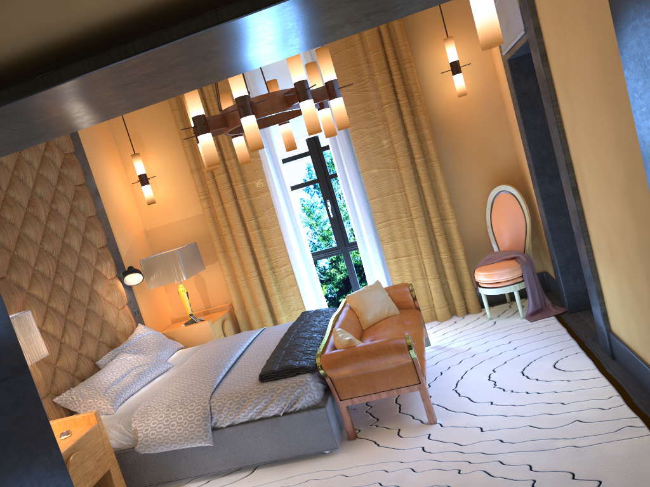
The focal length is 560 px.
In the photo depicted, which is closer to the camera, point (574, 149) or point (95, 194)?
point (574, 149)

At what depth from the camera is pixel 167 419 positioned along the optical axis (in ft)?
11.9

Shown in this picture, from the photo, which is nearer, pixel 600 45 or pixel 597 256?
pixel 600 45

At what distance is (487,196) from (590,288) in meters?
1.89

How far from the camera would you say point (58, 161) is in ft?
15.8

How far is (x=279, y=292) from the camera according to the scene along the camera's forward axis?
5823mm

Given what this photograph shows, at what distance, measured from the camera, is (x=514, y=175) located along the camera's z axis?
17.7ft

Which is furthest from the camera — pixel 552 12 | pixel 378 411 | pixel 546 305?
pixel 546 305

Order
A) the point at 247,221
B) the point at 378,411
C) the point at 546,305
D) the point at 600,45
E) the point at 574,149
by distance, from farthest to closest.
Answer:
1. the point at 247,221
2. the point at 546,305
3. the point at 378,411
4. the point at 574,149
5. the point at 600,45

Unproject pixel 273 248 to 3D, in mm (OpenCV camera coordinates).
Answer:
(-522, -72, 5753)

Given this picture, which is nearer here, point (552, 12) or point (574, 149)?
point (552, 12)

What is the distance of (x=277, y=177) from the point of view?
224 inches

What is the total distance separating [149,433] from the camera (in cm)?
361

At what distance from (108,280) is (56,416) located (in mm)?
1417

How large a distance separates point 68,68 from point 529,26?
118 inches

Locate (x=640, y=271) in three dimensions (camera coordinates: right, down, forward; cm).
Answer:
(158, 8, 283)

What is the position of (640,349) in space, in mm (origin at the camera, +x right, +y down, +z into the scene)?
(1775, 528, 3164)

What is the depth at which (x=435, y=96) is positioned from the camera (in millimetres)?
5380

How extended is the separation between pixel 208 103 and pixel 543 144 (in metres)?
3.13

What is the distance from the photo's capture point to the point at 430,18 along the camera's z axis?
207 inches

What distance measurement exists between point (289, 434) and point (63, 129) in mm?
2301

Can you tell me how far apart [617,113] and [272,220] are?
3.66 metres

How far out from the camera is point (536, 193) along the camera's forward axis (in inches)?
187
